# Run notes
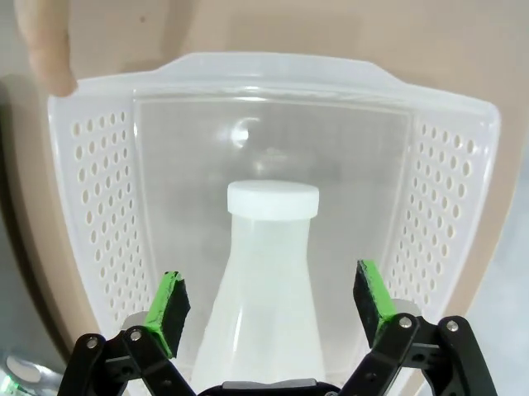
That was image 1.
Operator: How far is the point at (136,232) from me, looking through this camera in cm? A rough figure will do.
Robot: About 21cm.
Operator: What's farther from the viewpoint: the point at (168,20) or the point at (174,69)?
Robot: It would be the point at (168,20).
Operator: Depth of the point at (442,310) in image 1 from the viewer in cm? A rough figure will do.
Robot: Roughly 15cm from the viewpoint.
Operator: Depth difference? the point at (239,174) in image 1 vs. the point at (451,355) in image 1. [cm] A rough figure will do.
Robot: Depth difference is 13cm.
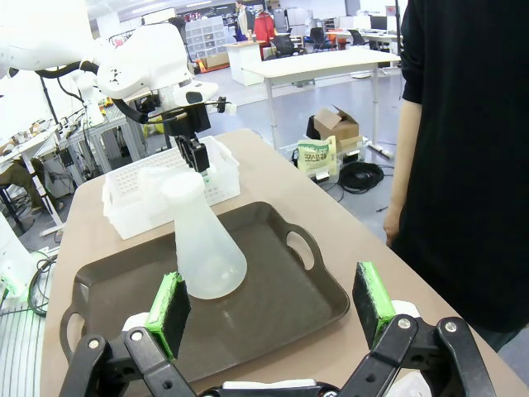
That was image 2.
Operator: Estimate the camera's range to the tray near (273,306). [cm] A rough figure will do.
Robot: Roughly 39cm.
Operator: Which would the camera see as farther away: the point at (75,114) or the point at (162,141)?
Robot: The point at (162,141) is farther.
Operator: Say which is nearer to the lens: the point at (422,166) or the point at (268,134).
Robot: The point at (422,166) is nearer.
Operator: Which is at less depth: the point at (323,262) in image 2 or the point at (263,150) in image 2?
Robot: It looks like the point at (323,262) in image 2 is nearer.
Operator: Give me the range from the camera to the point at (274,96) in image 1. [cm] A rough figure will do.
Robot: 18cm from the camera.
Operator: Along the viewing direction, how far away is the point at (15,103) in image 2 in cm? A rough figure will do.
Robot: Depth: 205cm.
